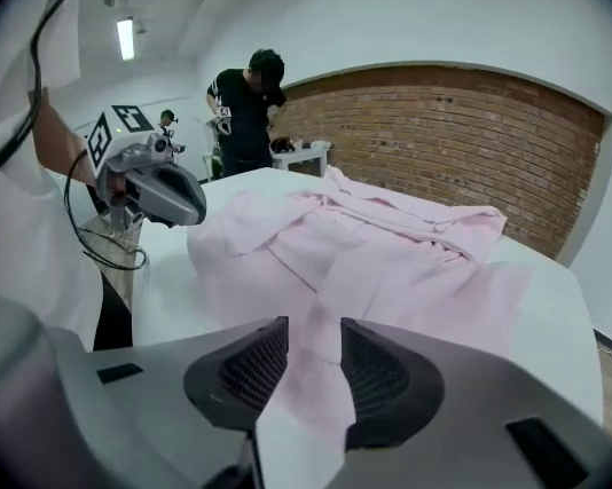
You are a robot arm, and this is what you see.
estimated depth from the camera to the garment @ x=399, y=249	24.8cm.
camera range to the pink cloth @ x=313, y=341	14.8cm.
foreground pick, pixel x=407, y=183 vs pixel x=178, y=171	Pixel x=178, y=171.
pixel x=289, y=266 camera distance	22.9cm.
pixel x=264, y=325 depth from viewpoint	9.9cm.
